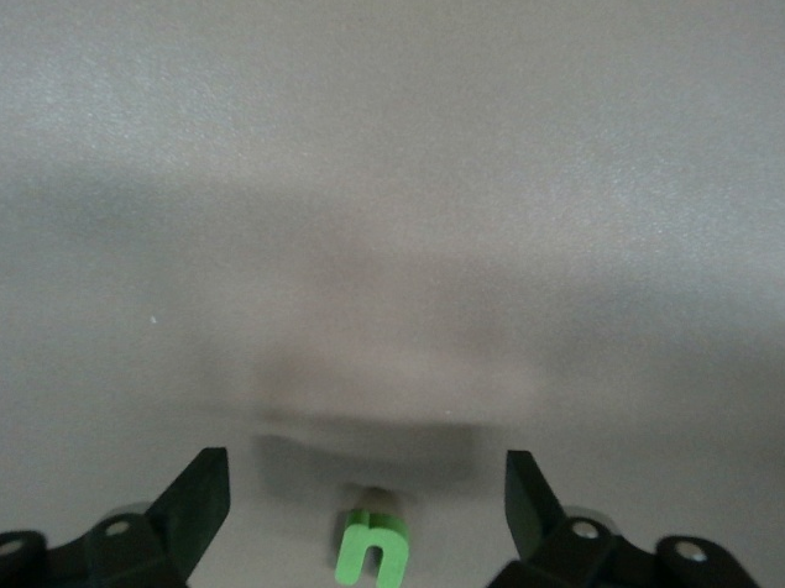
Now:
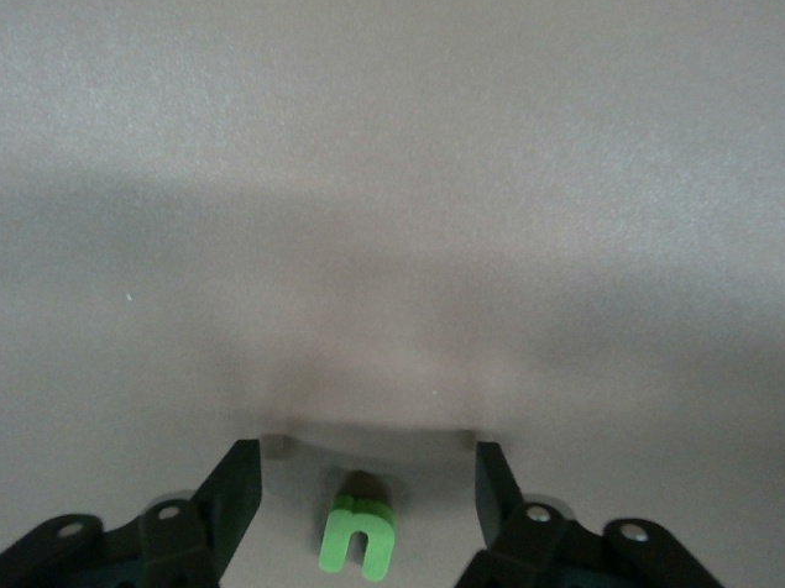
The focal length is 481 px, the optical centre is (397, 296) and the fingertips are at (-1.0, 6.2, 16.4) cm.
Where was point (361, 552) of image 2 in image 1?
[376, 565]
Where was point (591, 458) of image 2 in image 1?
[604, 461]
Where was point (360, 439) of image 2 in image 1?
[367, 441]
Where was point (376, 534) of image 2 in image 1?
[391, 548]
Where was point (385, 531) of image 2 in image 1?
[399, 545]
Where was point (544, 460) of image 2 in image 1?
[550, 460]
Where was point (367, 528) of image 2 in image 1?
[382, 542]
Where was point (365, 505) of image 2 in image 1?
[380, 520]
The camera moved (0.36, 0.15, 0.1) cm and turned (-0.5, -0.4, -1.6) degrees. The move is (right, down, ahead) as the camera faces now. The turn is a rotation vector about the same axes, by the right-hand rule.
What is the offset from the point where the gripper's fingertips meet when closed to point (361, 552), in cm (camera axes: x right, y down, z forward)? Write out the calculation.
Match in image 1: (376, 565)
Lens distortion: small
Corrected for the turn = (376, 565) rotated by (0.5, 0.4, 1.6) degrees = (372, 559)
Shift in x = 372 - 361 = 11 px
Pixels from centre = 372 - 397 = -25 px
Depth = (focal length * move right - pixels from centre * move ahead) / shift = (481 * 0.36 - (-25) * 0.1) / 11 = (173.16 - (-2.5)) / 11 = 175.66 / 11 = 16.0 cm
Right of the camera = (x - centre x) * depth / focal length = (361 - 397) * 16.0 / 481 = -1.2 cm
Down from the camera = (y - centre y) * depth / focal length = (552 - 296) * 16.0 / 481 = 8.5 cm
Offset = (right, down, depth) - fingertips = (-1.2, 8.5, 16.0) - (-1.0, 6.2, 16.4) = (-0.2, 2.3, -0.4) cm
Between the fingers? no
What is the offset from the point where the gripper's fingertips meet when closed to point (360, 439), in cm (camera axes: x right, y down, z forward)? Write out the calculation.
Match in image 1: (367, 441)
Lens distortion: small
Corrected for the turn = (367, 441) rotated by (0.5, 0.4, 1.6) degrees = (366, 436)
Shift in x = 366 - 360 = 6 px, too small to triangulate
Depth by eye: about 15.4 cm
Right of the camera = (x - centre x) * depth / focal length = (360 - 397) * 15.4 / 481 = -1.2 cm
Down from the camera = (y - centre y) * depth / focal length = (439 - 296) * 15.4 / 481 = 4.6 cm
Offset = (right, down, depth) - fingertips = (-1.2, 4.6, 15.4) - (-1.0, 6.2, 16.4) = (-0.2, -1.6, -1.0) cm
Between the fingers? maybe
